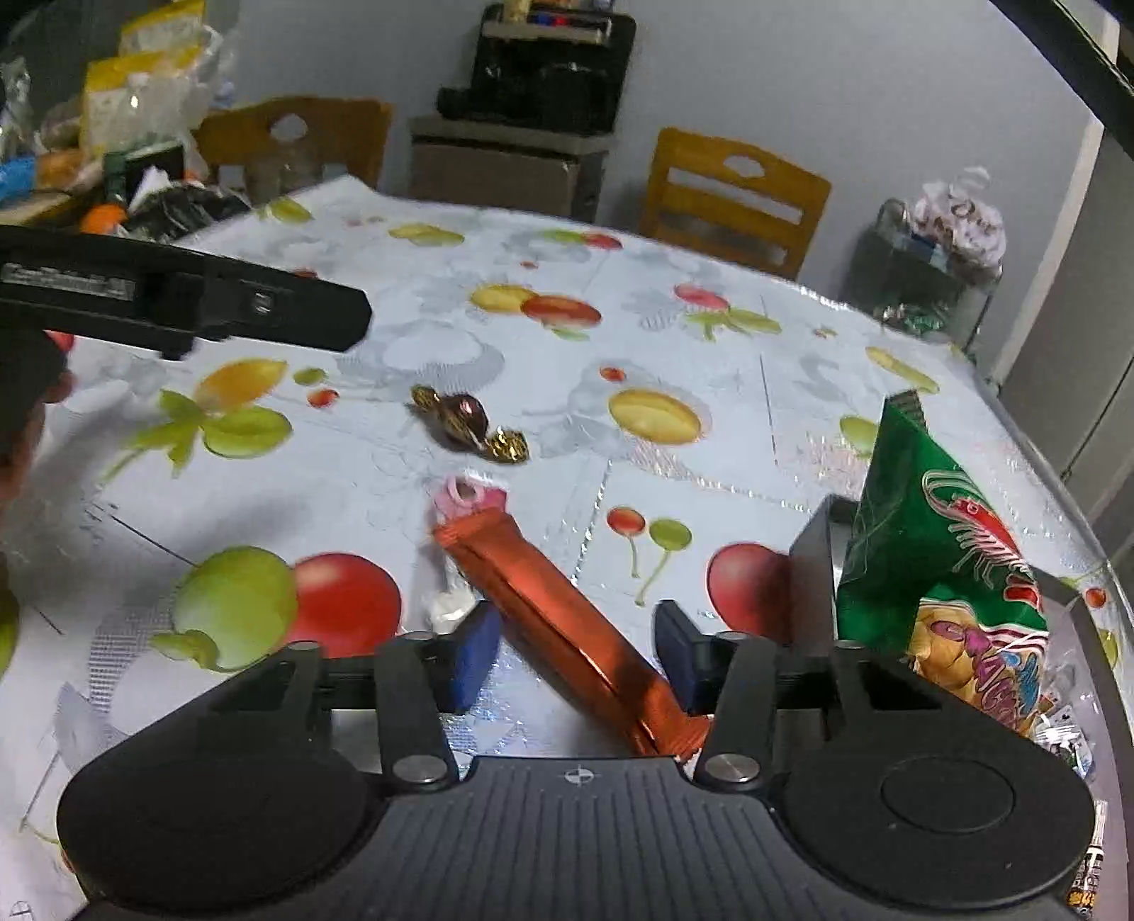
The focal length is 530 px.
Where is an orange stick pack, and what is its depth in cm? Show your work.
Position in the image: (560, 617)
Endpoints: (540, 661), (597, 609)
Size in the image = sqrt((597 - 540)**2 + (661 - 609)**2) = 77 px
Physical size ~ 2.6 cm
Distance from the camera = focal length * physical size / size in the image = 530 * 2.6 / 77 = 17.9 cm
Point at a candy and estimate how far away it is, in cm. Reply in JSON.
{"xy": [472, 422], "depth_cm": 23.8}
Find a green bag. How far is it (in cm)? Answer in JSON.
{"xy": [943, 539], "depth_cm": 13.0}
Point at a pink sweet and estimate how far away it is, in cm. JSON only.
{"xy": [468, 496], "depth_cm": 22.0}
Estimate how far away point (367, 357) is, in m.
0.29
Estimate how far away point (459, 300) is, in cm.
36.9
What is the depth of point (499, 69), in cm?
102.2
